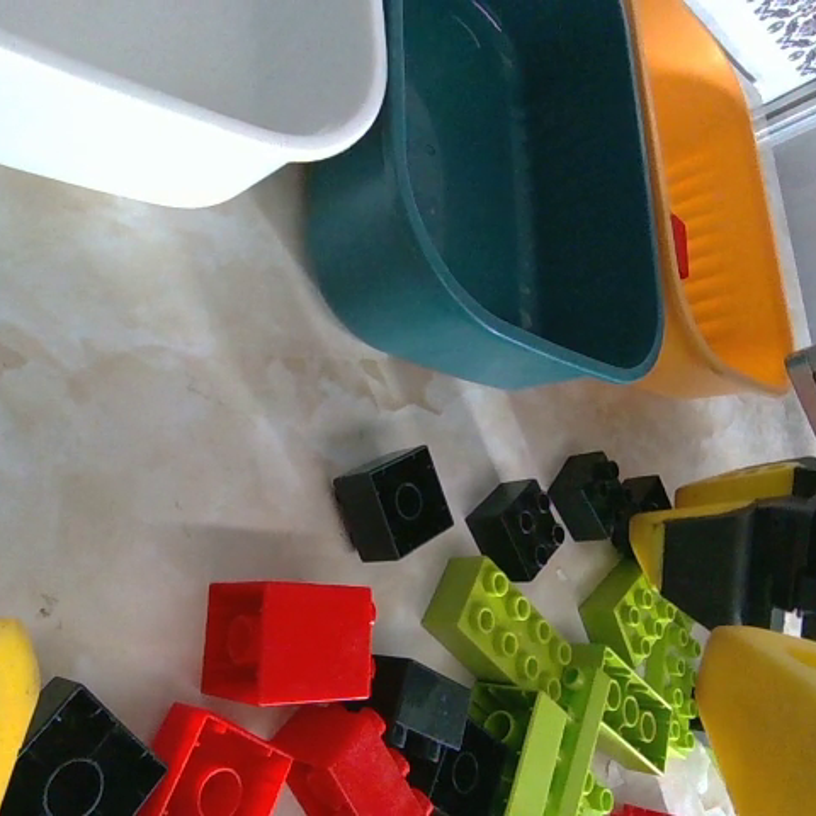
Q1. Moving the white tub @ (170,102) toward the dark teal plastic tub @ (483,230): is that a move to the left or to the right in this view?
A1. Right.

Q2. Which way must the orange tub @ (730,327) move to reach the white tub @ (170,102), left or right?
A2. Left.

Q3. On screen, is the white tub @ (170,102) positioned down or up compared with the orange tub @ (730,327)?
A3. Up.

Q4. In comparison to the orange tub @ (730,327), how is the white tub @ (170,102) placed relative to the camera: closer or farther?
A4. Closer.

